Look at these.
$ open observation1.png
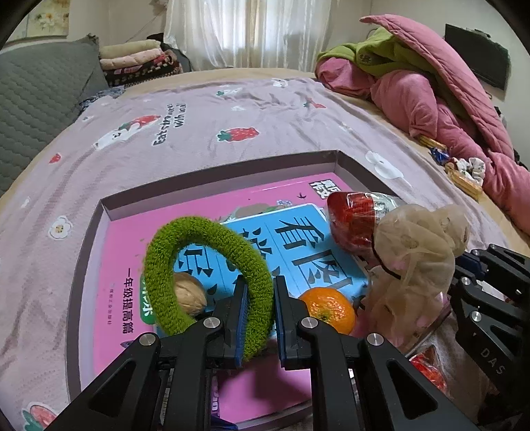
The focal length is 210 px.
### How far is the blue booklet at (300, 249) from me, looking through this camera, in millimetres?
175 millimetres.

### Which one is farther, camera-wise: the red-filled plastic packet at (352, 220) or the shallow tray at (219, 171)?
The shallow tray.

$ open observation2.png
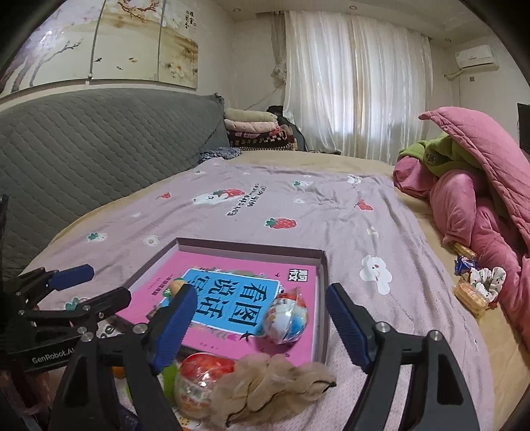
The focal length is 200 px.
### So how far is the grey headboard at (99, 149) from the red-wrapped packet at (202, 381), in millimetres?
944 millimetres.

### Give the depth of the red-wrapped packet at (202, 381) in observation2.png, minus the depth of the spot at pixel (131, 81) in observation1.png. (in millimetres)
-1041 millimetres.

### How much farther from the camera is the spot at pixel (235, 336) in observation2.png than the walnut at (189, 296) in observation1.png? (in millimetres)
108 millimetres.

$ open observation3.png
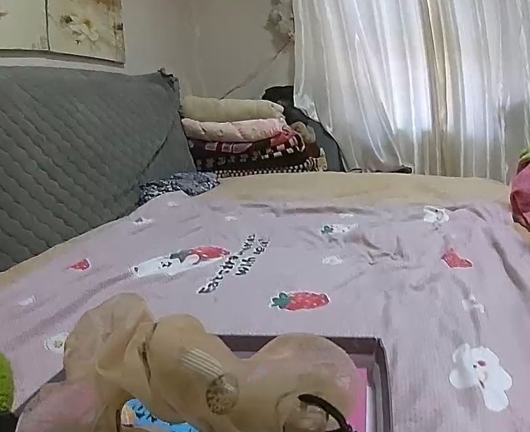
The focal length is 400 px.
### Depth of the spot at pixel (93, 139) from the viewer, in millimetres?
1305 millimetres.

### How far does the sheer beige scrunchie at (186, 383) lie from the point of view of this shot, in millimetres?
79 millimetres.

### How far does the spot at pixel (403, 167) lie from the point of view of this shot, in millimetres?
2484 millimetres.

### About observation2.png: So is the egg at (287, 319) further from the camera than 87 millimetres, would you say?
Yes.

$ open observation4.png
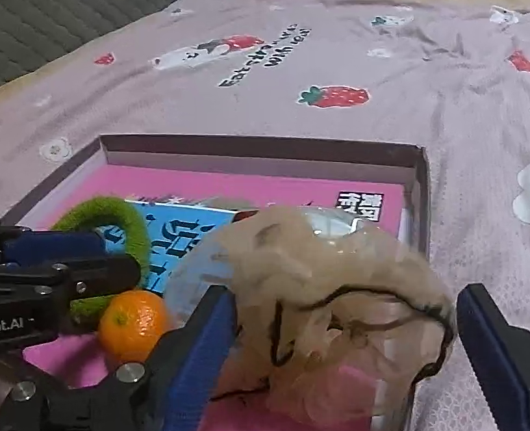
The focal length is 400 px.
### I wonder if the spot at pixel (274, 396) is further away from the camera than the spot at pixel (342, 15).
No.

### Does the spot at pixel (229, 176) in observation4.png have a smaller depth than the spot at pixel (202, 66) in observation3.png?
Yes.

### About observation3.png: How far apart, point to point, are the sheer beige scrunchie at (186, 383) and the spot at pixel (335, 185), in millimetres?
1383 millimetres.

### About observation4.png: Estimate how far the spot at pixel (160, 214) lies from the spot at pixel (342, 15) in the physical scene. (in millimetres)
576 millimetres.

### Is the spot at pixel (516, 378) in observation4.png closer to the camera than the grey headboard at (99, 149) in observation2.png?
Yes.

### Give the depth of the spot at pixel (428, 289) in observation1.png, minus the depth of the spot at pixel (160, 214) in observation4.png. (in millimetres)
-215 millimetres.

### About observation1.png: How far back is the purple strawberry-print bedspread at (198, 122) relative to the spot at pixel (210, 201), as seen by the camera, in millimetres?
168 millimetres.

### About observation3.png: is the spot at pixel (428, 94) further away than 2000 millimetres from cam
Yes.

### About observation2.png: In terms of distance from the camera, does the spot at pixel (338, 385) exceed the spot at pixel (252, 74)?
No.

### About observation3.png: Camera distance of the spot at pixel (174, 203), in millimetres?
1162 millimetres.

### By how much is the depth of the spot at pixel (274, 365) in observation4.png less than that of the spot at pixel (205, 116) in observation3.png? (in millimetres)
1894 millimetres.

